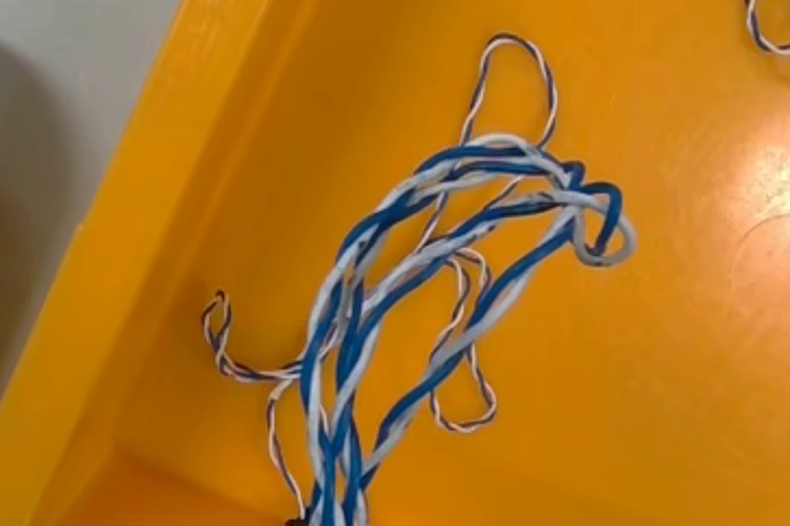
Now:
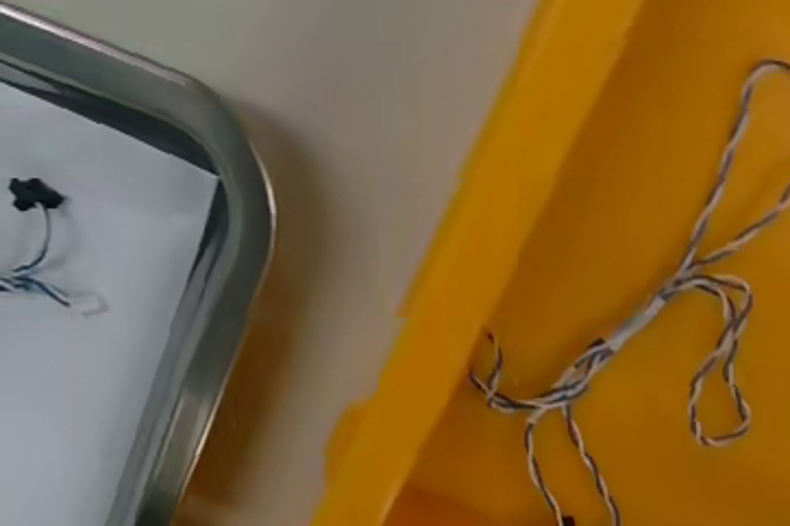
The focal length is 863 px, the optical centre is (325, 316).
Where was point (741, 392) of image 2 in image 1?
[484, 375]
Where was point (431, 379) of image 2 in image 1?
[107, 298]
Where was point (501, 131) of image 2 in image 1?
[178, 34]
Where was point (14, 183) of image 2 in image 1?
out of view
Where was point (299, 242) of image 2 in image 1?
[37, 188]
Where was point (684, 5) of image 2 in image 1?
out of view
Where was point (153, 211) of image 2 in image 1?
out of view
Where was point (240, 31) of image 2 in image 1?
out of view
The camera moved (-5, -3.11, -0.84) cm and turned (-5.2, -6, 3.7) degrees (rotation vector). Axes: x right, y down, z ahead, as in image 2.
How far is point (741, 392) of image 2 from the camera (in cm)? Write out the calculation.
Match in image 1: (484, 375)
Lens distortion: small
With the camera's turn undone = (484, 375) rotated by (5.2, 6, -3.7) degrees = (580, 283)
Parallax in x = 580 - 741 = -161 px
Pixels from centre = 580 - 325 = 255 px
Depth = (focal length * move right - pixels from centre * move ahead) / parallax = (863 * (-5) - 255 * (-0.84)) / (-161) = (-4315 - (-214.2)) / (-161) = -4100.8 / (-161) = 25.5 cm
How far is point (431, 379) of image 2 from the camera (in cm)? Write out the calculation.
Match in image 1: (107, 298)
Lens distortion: small
With the camera's turn undone = (107, 298) rotated by (5.2, 6, -3.7) degrees = (197, 231)
Parallax in x = 197 - 431 = -234 px
Pixels from centre = 197 - 325 = -128 px
Depth = (focal length * move right - pixels from centre * move ahead) / parallax = (863 * (-5) - (-128) * (-0.84)) / (-234) = (-4315 - 107.52) / (-234) = -4422.52 / (-234) = 18.9 cm
